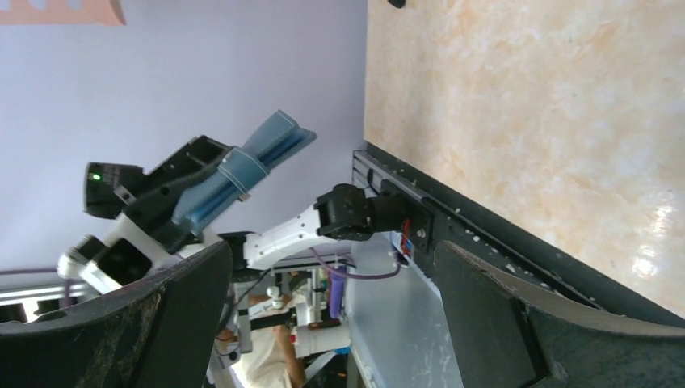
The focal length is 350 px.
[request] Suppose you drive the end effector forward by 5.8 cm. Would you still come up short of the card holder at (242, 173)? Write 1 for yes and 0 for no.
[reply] 1
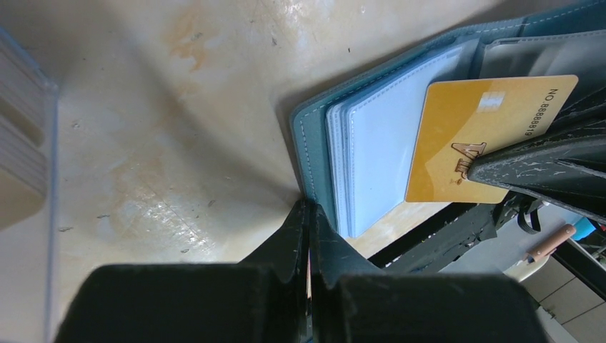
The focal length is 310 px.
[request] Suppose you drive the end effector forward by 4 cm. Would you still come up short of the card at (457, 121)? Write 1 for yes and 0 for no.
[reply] 0
